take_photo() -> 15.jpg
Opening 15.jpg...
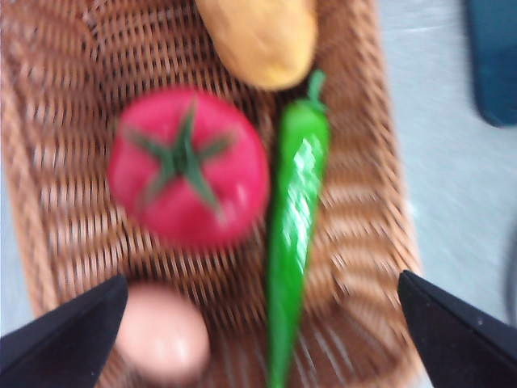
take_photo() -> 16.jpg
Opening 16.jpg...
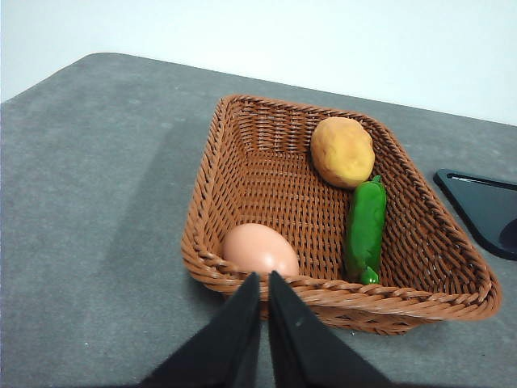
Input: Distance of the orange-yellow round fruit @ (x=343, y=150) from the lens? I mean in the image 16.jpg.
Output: 367 millimeters
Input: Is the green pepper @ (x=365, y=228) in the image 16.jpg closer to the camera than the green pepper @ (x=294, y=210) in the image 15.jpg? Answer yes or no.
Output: No
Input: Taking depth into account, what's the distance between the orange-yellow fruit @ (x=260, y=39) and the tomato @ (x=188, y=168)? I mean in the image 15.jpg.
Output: 78 millimeters
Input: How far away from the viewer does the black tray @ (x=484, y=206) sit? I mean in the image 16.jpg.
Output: 434 millimeters
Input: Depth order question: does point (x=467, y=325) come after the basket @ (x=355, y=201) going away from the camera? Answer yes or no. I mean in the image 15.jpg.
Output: No
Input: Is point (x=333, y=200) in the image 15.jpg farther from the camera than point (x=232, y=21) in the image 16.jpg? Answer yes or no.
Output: No
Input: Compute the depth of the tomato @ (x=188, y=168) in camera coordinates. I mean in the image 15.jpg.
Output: 169 millimeters
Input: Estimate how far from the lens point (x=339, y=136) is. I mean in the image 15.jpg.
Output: 216 millimeters
